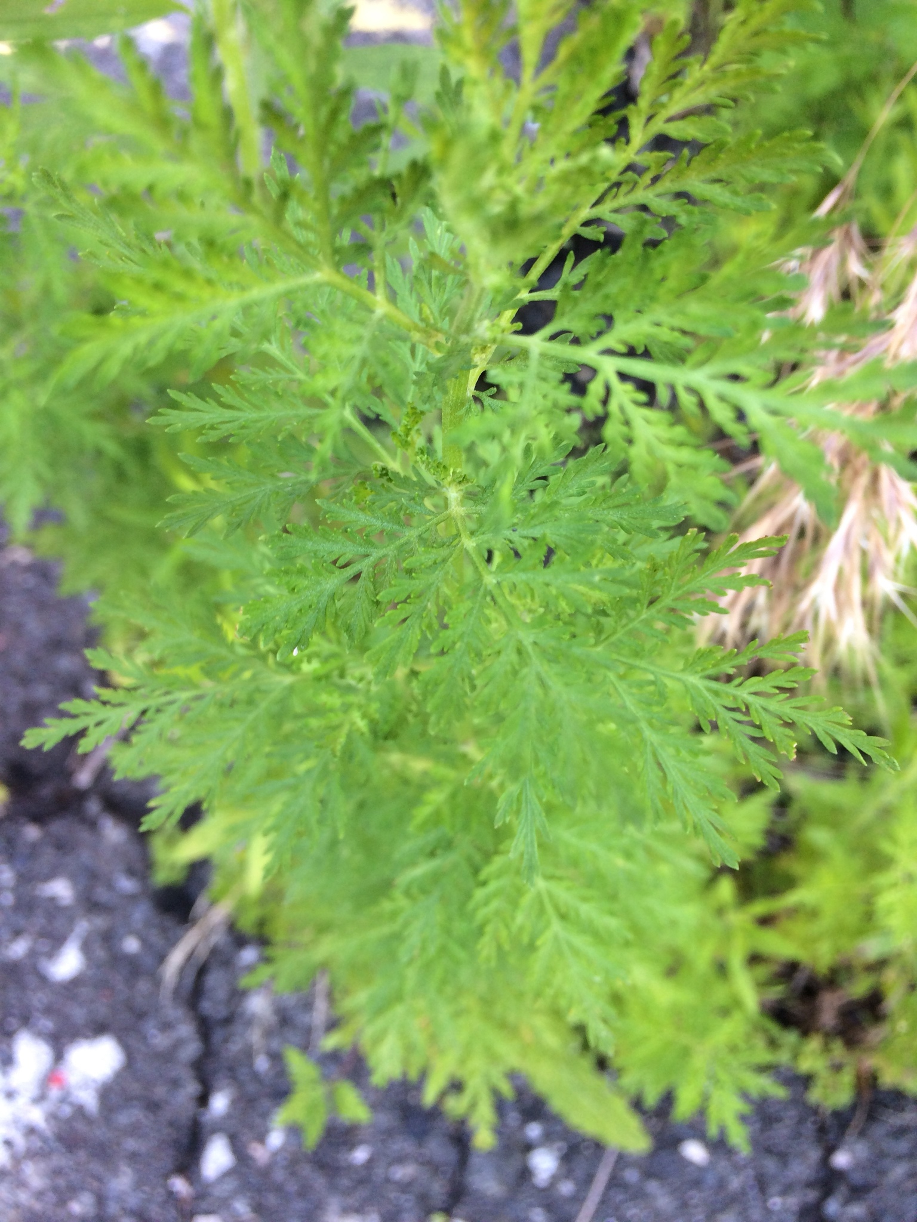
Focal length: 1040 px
viewer distance to the thin twig near <196, 944>: 284 millimetres
